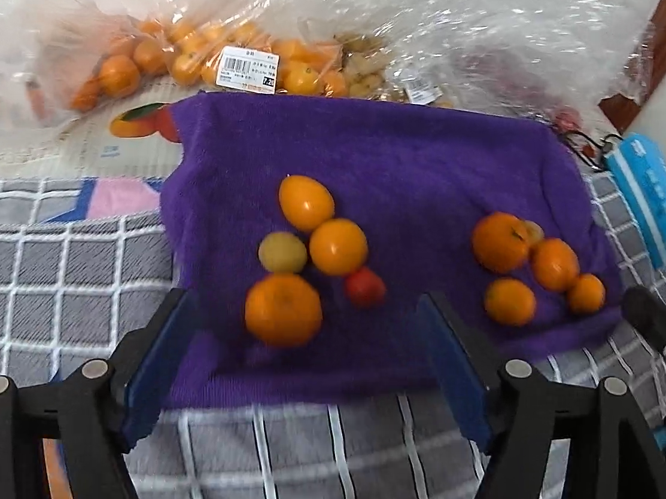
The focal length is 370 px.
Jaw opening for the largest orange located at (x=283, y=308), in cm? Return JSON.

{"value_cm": 4.1}

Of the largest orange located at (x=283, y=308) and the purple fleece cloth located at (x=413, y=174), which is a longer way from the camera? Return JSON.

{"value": "purple fleece cloth"}

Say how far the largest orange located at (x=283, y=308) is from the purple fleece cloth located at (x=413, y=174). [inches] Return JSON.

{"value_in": 6.5}

